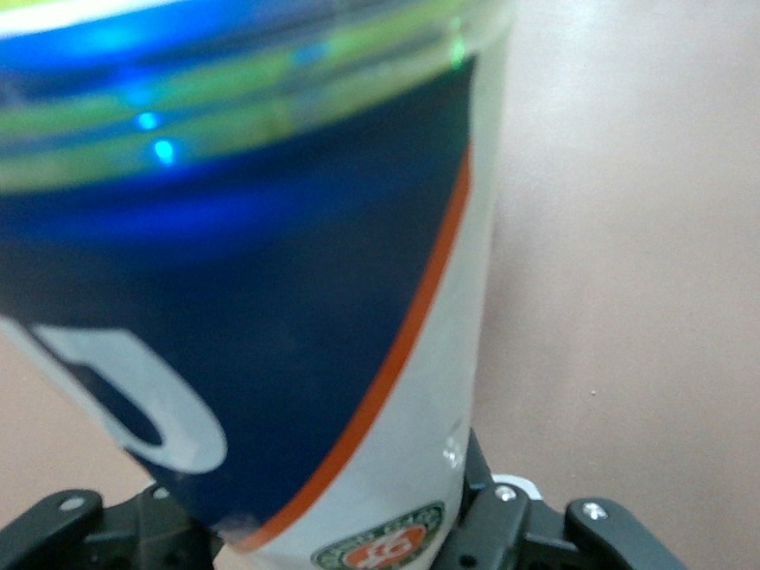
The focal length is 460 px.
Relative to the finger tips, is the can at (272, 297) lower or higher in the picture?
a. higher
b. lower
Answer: a. higher
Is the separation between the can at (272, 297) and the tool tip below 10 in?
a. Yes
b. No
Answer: a. Yes
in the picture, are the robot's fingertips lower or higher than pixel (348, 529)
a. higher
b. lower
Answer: a. higher
